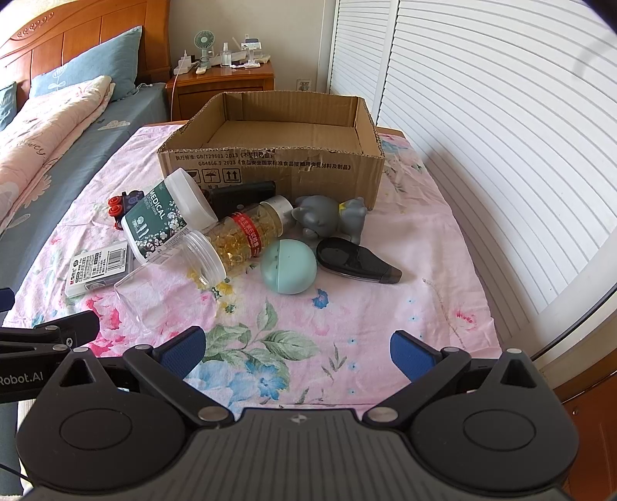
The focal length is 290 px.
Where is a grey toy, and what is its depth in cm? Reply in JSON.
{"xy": [322, 216], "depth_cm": 27.4}
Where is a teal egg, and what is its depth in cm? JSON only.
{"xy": [288, 261], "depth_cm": 25.6}
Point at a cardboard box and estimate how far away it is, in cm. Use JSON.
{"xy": [339, 136], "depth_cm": 44.4}
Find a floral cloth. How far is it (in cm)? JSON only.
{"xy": [316, 347], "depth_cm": 22.5}
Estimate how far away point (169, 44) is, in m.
1.054
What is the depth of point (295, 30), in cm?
116.1
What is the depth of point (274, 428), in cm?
5.2
